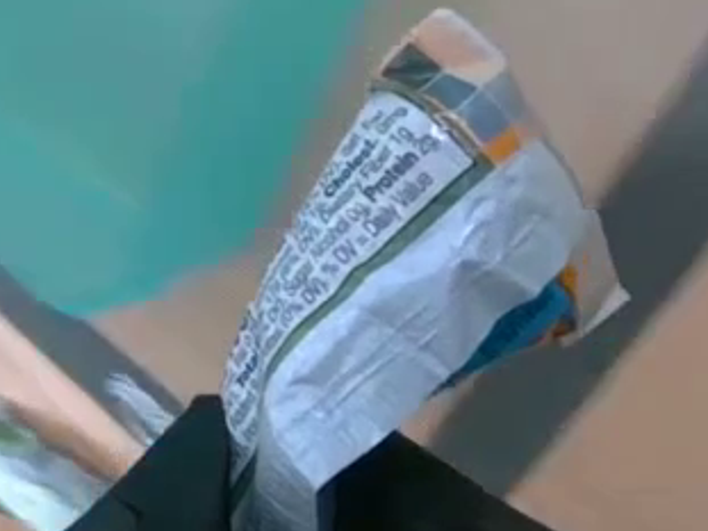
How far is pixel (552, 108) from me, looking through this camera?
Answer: 19.0 cm.
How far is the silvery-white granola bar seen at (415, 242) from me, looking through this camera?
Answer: 7.5 cm.
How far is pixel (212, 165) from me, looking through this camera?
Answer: 22.7 cm.
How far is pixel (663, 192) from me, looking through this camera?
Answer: 18.2 cm.
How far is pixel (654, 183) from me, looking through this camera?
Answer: 18.2 cm.
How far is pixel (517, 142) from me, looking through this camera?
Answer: 7.8 cm.
